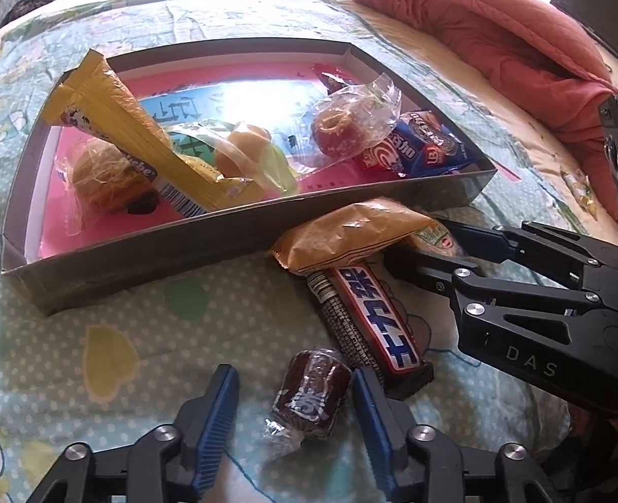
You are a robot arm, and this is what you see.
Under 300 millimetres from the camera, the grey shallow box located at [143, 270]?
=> yes
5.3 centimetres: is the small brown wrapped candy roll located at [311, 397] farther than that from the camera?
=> yes
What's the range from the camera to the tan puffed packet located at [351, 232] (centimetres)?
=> ~13.5 centimetres
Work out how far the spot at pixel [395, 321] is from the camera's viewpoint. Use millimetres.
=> ~132 millimetres
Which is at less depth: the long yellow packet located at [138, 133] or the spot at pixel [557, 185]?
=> the long yellow packet located at [138, 133]
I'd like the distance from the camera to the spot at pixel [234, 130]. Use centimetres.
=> ~14.8 centimetres
